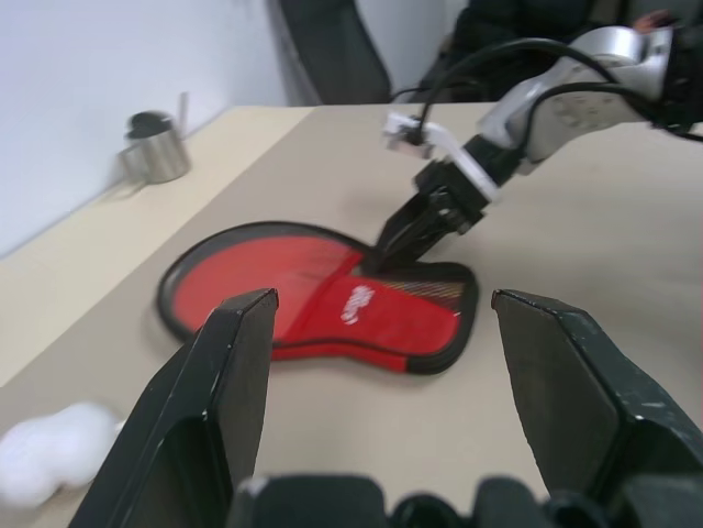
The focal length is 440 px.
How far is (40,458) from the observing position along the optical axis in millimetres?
237

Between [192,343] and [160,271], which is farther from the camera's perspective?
[160,271]

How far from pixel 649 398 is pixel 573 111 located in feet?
0.953

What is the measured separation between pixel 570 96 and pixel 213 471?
1.045 ft

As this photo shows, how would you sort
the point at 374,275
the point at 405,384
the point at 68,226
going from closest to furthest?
the point at 405,384 < the point at 374,275 < the point at 68,226

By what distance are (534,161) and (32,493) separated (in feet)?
1.278

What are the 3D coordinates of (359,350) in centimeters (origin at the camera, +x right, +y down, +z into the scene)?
(0.6, 5.9, 30.5)

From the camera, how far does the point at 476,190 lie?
0.329 metres

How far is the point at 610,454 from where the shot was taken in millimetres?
62

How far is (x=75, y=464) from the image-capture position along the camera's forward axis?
242mm

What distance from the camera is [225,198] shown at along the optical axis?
558 mm

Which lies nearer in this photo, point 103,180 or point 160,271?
point 160,271

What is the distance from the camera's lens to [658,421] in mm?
59

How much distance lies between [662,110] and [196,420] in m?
0.328

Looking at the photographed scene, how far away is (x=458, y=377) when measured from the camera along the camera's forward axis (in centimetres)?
29.5

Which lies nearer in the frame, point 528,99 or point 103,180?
point 528,99

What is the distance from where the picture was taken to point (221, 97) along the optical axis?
823 millimetres

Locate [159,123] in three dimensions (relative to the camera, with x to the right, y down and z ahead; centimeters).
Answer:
(-27.7, -20.8, 62.2)

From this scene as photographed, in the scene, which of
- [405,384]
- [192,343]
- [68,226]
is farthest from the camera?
[68,226]

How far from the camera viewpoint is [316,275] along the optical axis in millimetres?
382

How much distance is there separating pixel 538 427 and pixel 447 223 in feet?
0.911

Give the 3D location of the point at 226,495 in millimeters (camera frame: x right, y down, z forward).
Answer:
(-19, 35, 66)

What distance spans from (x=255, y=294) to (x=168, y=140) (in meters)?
0.612
